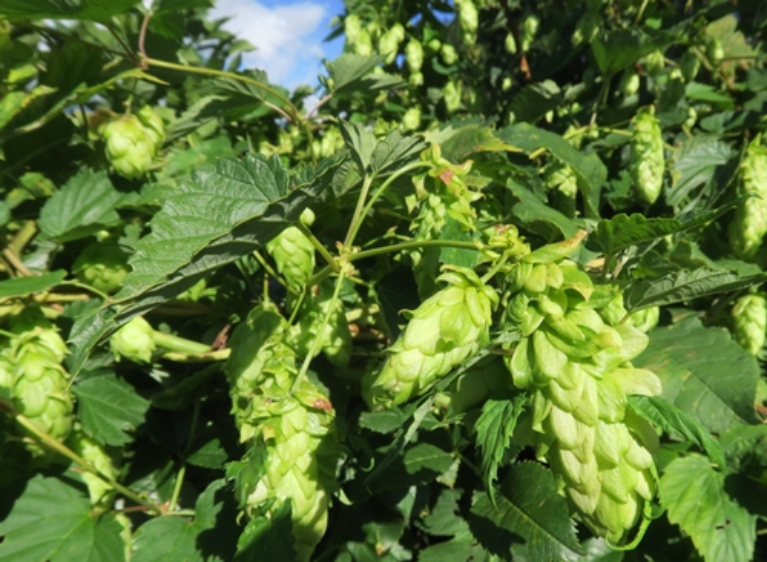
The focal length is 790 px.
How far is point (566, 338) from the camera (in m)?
0.161
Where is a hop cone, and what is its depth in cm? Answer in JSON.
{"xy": [585, 398], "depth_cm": 15.9}
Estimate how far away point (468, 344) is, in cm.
17.1
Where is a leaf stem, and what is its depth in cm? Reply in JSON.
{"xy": [82, 462], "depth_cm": 25.7}
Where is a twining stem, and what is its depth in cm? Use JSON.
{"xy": [233, 77], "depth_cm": 27.4}
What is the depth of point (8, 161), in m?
0.286
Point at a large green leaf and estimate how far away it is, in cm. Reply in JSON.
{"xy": [203, 234], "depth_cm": 19.8}
